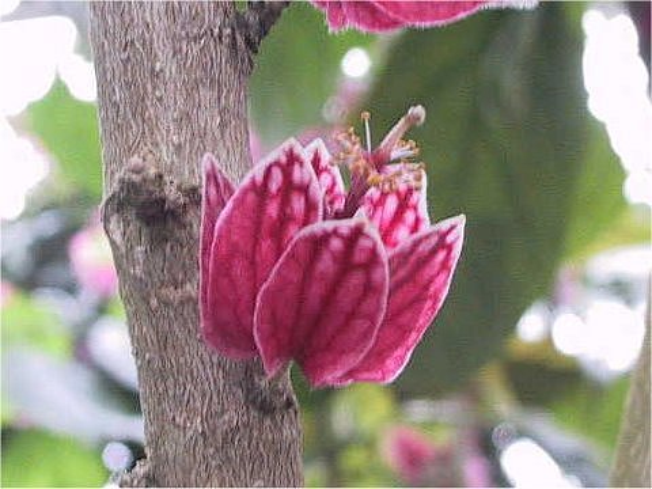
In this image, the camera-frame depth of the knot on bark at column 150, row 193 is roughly 19 cm.
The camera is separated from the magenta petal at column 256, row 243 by 19 cm.
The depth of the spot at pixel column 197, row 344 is 19 cm.
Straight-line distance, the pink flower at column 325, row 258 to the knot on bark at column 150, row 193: 2 cm.
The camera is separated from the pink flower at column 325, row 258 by 19 cm.
